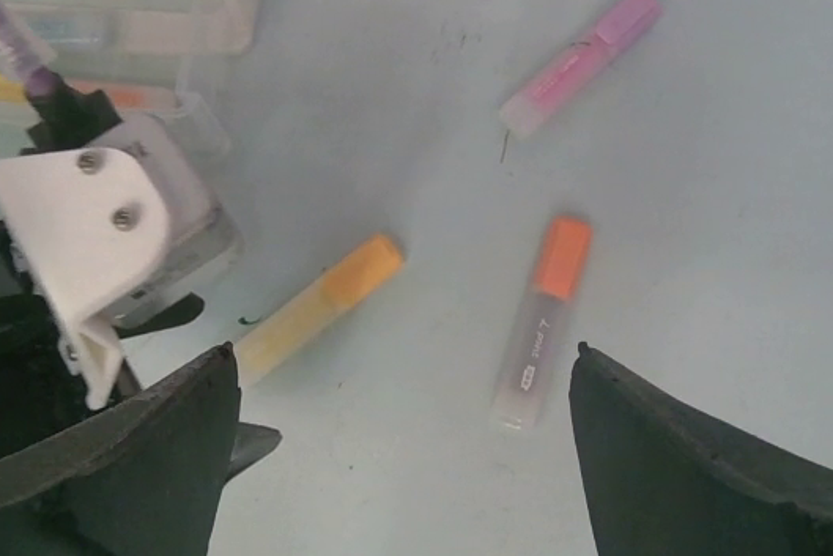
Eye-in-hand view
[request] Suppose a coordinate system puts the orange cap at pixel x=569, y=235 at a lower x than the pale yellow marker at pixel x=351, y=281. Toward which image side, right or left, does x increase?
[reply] left
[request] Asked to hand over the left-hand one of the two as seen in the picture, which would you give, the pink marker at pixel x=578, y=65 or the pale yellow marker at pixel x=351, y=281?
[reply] the pale yellow marker
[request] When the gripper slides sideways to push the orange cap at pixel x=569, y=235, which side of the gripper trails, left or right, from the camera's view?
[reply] left
